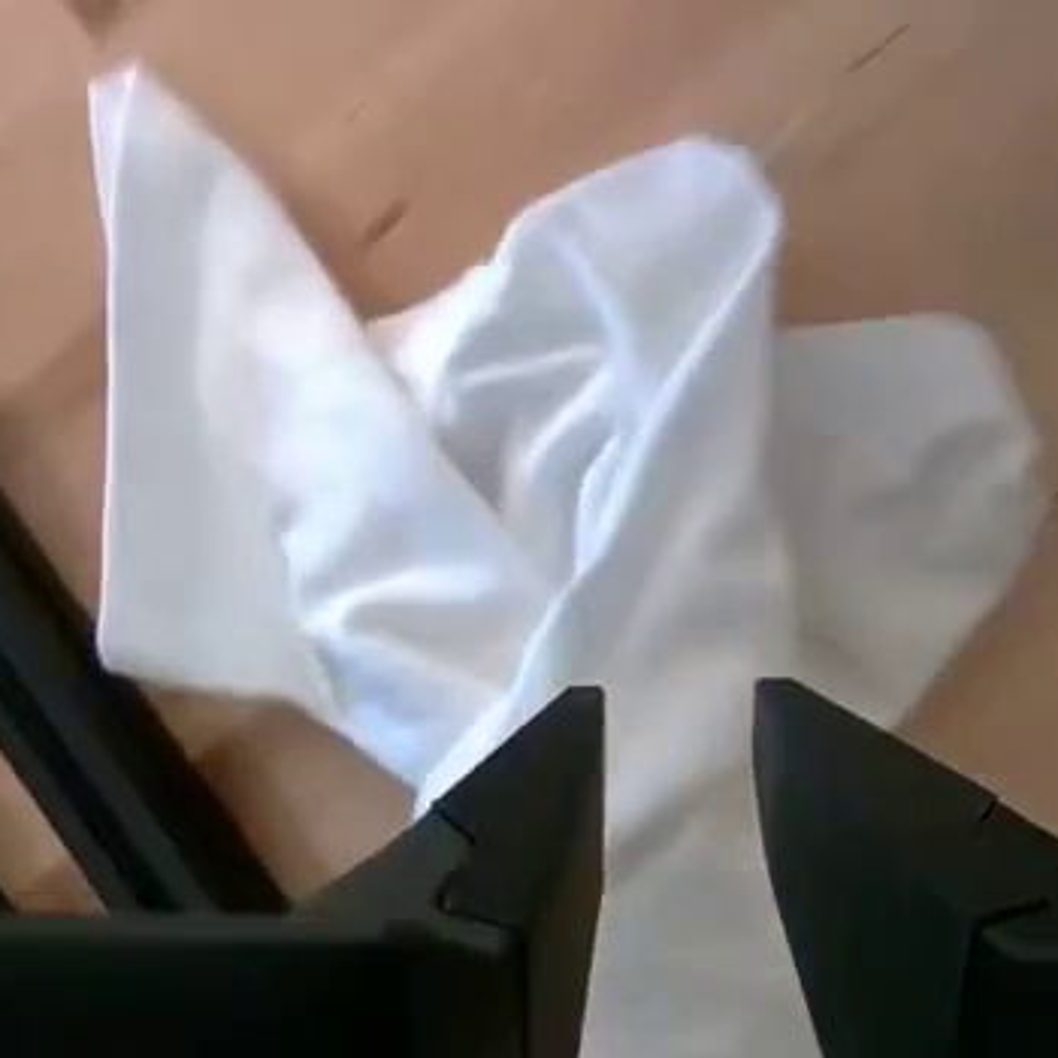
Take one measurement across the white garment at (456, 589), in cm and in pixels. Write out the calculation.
Real size ≈ 16.0 cm
Edge pixels: (107, 547), (950, 649)
Apparent size = sqrt((950 - 107)^2 + (649 - 547)^2) = 849 px
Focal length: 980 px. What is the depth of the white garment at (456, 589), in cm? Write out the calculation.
Depth = focal length * real size / apparent size = 980 * 16.0 / 849 = 18.5 cm
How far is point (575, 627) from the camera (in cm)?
15.7
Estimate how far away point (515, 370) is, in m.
0.167
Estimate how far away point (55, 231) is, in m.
0.208
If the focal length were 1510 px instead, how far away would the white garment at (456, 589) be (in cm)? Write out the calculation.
Depth = focal length * real size / apparent size = 1510 * 16.0 / 849 = 28.5 cm
